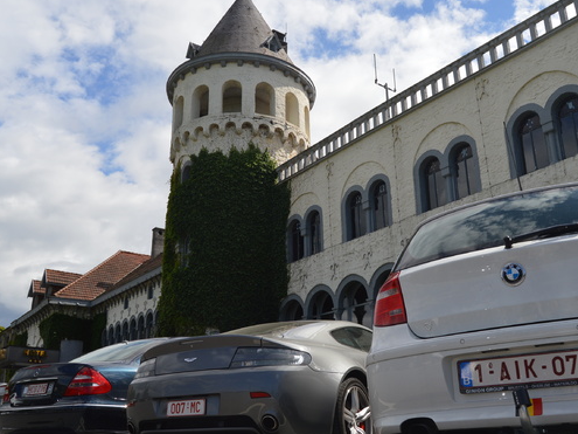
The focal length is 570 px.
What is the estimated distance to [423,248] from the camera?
137 inches

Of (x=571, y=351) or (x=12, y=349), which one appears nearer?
(x=571, y=351)

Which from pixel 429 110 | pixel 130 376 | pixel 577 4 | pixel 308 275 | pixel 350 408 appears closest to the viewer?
pixel 350 408

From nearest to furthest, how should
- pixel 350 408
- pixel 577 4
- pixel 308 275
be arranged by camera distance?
pixel 350 408 < pixel 577 4 < pixel 308 275

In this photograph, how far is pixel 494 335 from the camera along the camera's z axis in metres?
2.76

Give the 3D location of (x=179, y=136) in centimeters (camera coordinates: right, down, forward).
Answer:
(-494, -363, 2615)

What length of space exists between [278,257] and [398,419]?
64.7 ft

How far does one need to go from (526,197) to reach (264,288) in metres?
19.5

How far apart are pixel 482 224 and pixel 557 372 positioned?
3.23 feet

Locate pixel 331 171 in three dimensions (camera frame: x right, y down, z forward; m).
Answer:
(1.55, -1.67, 20.98)

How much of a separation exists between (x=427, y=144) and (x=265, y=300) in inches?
357

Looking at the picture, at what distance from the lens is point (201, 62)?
2639 cm

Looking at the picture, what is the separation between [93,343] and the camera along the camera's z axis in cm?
3681

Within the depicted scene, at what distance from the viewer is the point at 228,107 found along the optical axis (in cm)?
2869

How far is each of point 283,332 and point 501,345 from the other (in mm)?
2551

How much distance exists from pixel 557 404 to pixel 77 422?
4754 mm

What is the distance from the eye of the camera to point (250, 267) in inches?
886

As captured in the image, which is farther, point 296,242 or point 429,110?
point 296,242

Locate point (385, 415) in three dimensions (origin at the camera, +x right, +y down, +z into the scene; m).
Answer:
(0.52, 1.07, 3.06)

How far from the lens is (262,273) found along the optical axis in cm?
2263

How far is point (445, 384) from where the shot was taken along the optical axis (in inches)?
112

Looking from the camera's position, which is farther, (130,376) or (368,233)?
(368,233)

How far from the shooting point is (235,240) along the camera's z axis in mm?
22644
